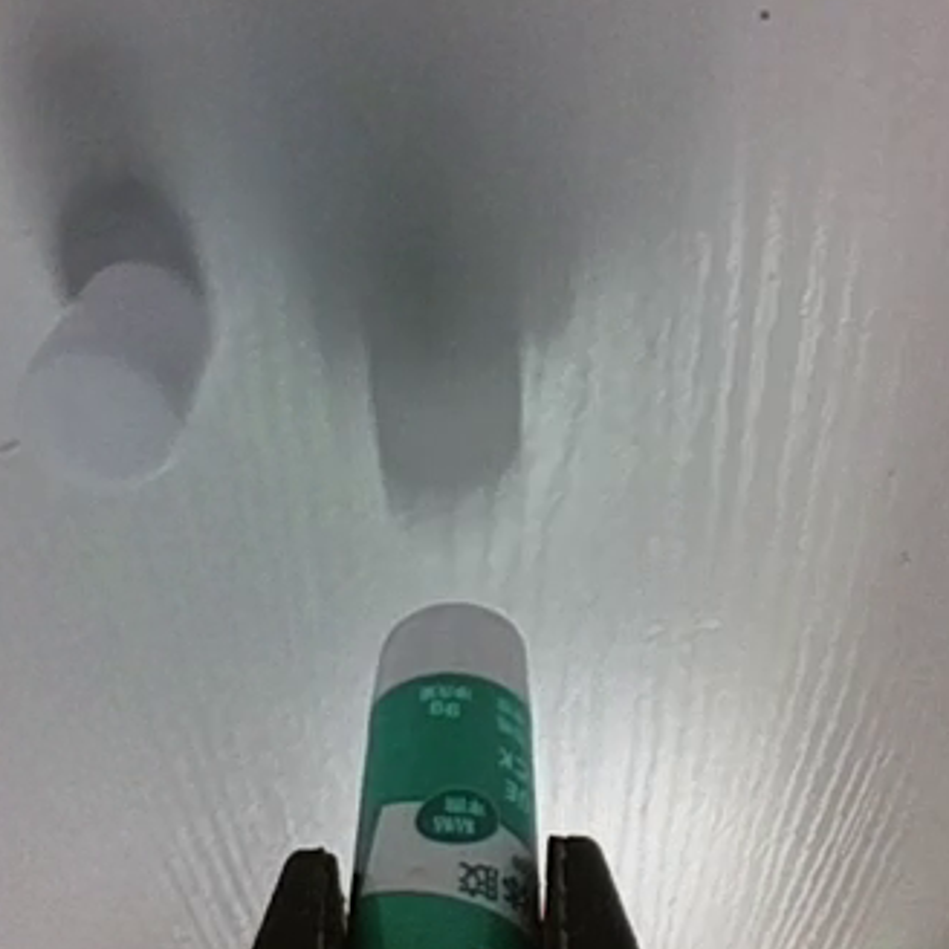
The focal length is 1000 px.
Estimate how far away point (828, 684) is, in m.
0.162
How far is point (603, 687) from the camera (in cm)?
16.2
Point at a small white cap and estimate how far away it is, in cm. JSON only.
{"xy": [108, 389], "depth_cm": 10.6}
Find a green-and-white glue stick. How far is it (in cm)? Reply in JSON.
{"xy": [444, 895], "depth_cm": 8.3}
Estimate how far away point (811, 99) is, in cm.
10.6
